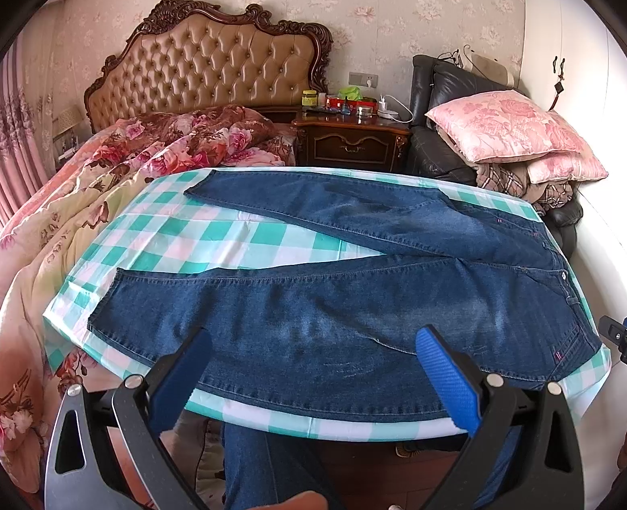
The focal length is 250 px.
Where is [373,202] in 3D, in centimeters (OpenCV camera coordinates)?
(12.7, -11.3, 51.5)

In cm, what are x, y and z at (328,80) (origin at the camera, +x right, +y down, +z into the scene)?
(9.2, -108.0, 127.1)

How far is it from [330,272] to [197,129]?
1.08m

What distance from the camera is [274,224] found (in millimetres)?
491

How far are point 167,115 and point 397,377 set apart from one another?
183.6cm

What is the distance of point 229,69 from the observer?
46.57 inches

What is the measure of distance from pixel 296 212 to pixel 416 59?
4.215 ft

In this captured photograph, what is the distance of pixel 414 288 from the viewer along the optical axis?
1.148 feet

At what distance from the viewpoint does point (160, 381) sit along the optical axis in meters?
0.07

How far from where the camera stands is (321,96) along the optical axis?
4.058ft

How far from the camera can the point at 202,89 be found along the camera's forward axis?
4.214ft

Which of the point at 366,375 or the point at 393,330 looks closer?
the point at 366,375

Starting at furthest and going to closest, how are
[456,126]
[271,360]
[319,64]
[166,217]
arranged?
[319,64], [456,126], [166,217], [271,360]

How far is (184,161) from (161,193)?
0.28m

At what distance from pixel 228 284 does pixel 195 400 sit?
18.7 cm

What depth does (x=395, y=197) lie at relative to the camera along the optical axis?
0.53m

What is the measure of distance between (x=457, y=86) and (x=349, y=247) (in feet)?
3.82

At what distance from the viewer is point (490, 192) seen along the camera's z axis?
0.59 m

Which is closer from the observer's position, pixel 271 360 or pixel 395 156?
pixel 271 360

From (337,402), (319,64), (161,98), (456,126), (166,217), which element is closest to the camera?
(337,402)

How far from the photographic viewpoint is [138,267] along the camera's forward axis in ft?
1.35

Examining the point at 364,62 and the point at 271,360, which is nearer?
the point at 271,360

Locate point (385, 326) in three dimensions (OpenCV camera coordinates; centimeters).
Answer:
(9.5, 9.4, 31.0)
